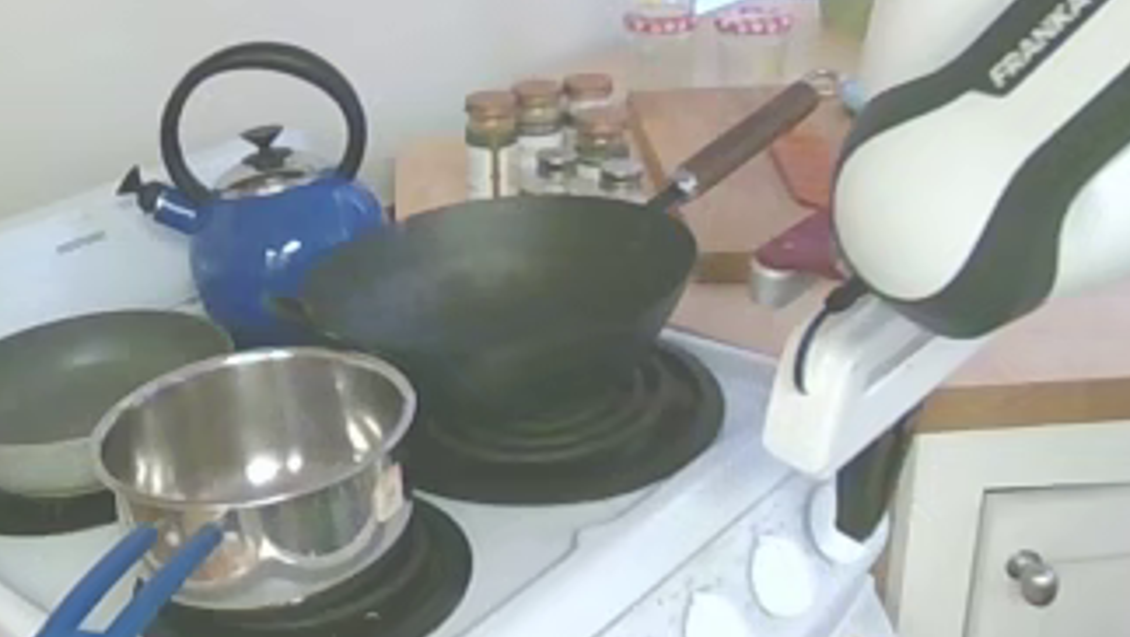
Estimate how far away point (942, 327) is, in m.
0.53
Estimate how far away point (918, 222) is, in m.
0.51
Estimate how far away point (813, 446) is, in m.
0.65
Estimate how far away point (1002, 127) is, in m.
0.48
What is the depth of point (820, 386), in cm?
63.9
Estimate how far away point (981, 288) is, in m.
0.50
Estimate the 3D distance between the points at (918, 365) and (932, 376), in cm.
2.5
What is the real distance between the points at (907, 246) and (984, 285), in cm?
3.0
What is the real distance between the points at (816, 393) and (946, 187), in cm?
16.9
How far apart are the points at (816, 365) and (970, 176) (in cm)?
16.8
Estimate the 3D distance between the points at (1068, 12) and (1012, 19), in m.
0.02
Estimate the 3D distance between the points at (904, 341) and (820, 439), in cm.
7.3
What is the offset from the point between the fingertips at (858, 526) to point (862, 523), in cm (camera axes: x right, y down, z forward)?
-0.3, -0.5, -1.4
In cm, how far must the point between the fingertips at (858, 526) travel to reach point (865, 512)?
2.4
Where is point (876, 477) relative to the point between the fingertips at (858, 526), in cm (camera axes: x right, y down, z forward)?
-0.5, -3.5, -4.1
